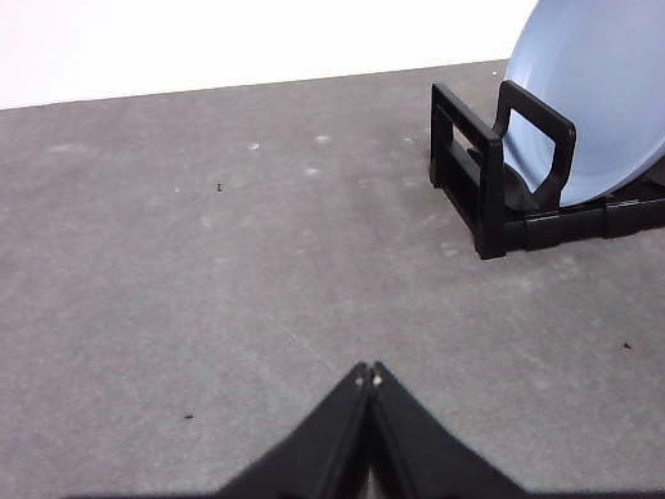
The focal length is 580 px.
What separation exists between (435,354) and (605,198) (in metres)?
0.166

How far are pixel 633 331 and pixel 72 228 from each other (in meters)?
0.378

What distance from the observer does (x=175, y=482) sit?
9.64 inches

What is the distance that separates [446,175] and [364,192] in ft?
0.212

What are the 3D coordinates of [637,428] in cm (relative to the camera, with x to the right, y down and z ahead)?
(13.1, 7.7, 24.4)

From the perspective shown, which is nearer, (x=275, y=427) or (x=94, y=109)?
(x=275, y=427)

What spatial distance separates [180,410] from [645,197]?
307mm

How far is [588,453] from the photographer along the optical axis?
0.237 m

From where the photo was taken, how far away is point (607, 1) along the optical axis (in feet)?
1.277

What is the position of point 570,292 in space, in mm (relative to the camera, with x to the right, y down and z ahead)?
(136, 25, 328)

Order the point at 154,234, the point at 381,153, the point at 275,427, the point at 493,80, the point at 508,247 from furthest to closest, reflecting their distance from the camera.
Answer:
the point at 493,80 → the point at 381,153 → the point at 154,234 → the point at 508,247 → the point at 275,427

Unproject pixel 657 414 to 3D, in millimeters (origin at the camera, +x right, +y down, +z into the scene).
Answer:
(144, 73, 249)

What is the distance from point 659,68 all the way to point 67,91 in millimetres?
629

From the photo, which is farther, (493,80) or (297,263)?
(493,80)

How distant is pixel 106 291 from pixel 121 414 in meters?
0.109

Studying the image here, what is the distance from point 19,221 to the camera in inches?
17.88

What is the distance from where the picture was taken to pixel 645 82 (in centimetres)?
34.6

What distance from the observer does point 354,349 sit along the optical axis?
304 mm

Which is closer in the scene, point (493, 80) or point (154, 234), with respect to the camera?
point (154, 234)

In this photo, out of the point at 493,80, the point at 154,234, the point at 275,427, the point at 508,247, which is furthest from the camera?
the point at 493,80

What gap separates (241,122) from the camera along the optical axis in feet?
1.986

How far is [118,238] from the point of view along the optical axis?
42.1 cm

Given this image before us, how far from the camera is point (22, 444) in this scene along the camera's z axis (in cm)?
27.0
